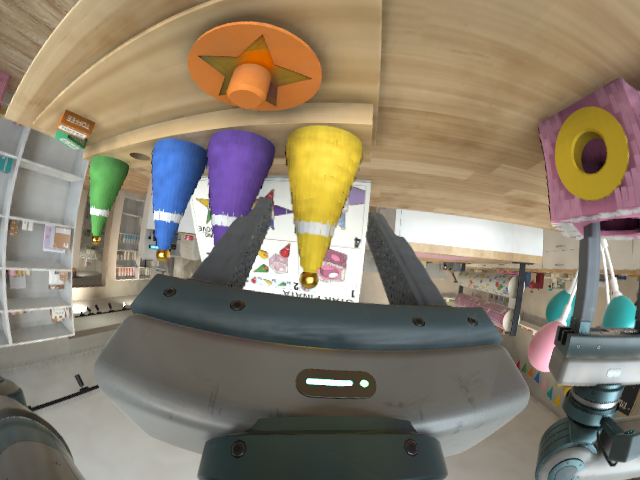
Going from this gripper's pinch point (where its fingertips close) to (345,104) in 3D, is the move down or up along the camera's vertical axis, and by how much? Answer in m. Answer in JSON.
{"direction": "up", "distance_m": 0.108}

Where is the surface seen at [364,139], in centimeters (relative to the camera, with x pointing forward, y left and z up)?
(23.1, -4.5, 10.1)

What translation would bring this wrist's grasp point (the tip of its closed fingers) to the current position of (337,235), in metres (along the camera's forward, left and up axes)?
(0.295, -0.035, -0.009)

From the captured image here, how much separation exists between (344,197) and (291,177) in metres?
0.055

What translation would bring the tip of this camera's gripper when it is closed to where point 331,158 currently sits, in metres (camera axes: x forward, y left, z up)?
(0.009, -0.010, 0.056)

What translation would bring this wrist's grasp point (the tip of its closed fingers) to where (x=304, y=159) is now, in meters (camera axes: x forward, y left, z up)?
(0.011, 0.015, 0.056)

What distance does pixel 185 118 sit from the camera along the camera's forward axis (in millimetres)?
239

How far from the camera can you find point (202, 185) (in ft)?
1.691

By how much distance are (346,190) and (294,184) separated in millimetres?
50

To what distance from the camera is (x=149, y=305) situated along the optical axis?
0.062 metres

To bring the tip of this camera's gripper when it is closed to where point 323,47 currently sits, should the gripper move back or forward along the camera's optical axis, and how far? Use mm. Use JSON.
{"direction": "back", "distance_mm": 70}

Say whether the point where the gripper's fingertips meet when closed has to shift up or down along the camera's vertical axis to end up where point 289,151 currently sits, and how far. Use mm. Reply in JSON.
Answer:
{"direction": "up", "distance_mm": 68}

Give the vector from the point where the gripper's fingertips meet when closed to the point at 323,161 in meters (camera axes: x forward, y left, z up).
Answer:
(0.008, -0.003, 0.052)

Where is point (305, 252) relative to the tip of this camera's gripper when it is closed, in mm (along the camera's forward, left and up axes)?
(25, 14, -30)

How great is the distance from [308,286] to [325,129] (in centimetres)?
15.0

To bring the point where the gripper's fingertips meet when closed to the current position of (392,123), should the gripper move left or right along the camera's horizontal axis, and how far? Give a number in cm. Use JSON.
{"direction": "right", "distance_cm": 7.8}

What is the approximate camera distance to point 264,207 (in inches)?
7.03

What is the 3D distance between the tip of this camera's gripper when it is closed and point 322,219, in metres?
0.020

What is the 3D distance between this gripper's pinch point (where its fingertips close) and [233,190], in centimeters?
10.1

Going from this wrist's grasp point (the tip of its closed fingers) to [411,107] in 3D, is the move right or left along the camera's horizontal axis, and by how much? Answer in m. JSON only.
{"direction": "right", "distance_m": 0.088}
